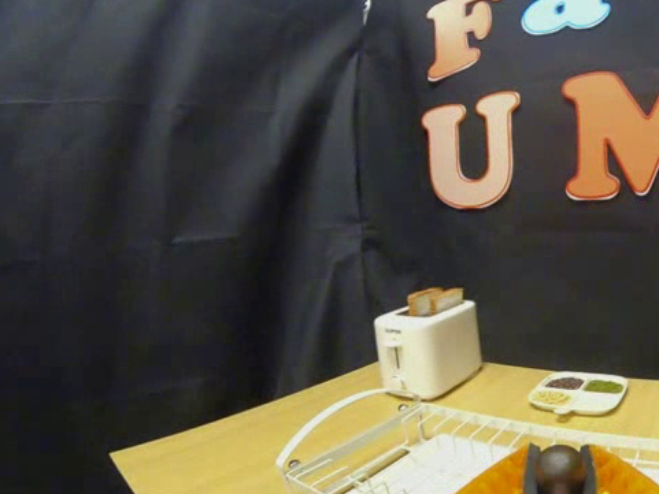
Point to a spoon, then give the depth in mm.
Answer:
(561,479), 98 mm

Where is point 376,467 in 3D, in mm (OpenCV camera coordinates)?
(29, 310, 507)

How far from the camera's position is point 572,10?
766mm

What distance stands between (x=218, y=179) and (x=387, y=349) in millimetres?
689

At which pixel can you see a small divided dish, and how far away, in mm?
(578, 392), 574 mm

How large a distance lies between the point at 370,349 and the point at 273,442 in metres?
0.614

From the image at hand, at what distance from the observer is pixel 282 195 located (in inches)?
47.91

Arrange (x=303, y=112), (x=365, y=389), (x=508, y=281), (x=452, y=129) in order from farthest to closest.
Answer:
1. (x=303, y=112)
2. (x=452, y=129)
3. (x=508, y=281)
4. (x=365, y=389)

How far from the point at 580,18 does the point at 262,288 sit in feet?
3.451

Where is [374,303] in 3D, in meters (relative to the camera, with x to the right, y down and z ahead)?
(0.122, 0.175, 1.238)

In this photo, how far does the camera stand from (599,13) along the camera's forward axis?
0.711m

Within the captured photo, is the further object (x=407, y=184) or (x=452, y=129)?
(x=407, y=184)

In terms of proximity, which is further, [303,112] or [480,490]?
[303,112]

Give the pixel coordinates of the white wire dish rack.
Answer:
[380,465]

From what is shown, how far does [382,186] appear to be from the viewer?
122.2 centimetres

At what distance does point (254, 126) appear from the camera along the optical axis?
118.8cm

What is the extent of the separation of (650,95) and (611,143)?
13.4 centimetres

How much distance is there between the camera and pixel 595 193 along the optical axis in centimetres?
71.9

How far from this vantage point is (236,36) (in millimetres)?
1167

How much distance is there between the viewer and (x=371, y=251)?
4.099 ft

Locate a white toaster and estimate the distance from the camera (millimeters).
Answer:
(426, 346), 681 millimeters
